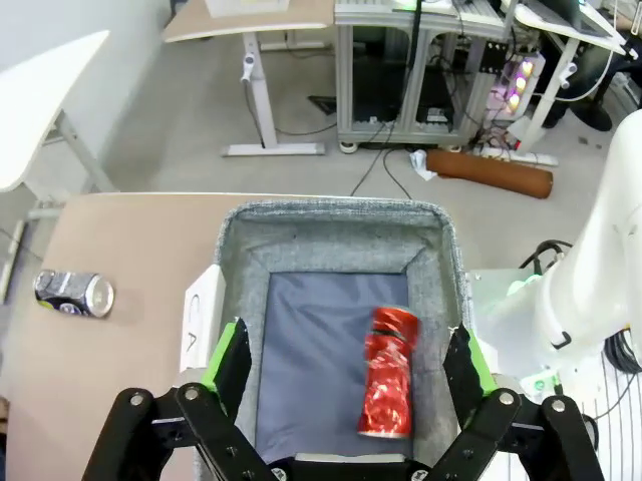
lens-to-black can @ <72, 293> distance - 375 millimetres
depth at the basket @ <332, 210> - 360 millimetres
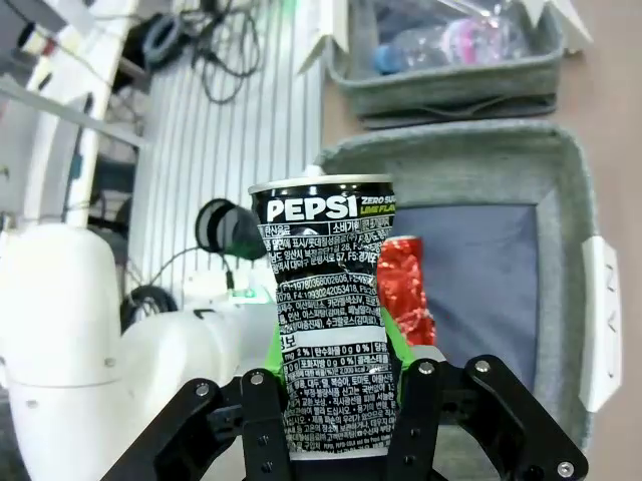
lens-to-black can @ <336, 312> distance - 122 millimetres
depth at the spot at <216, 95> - 658 millimetres
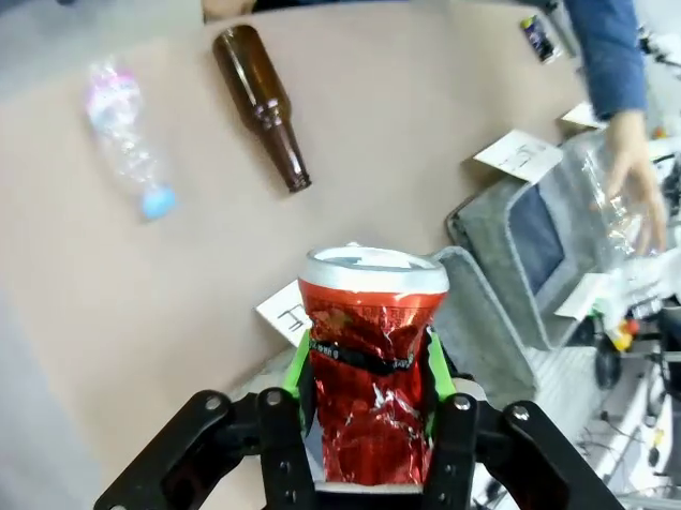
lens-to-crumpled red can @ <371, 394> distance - 123 millimetres
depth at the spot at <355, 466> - 122 millimetres
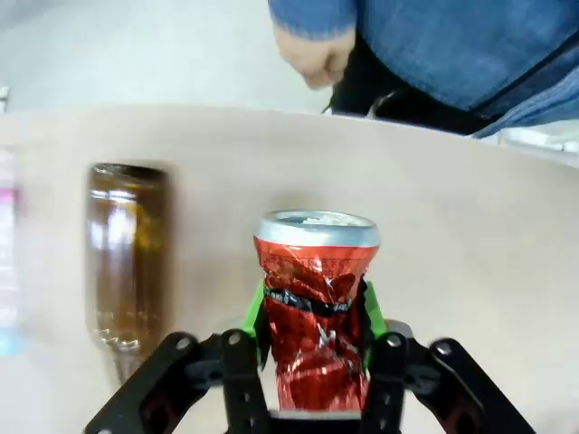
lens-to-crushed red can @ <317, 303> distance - 119 millimetres
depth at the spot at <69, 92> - 1001 millimetres
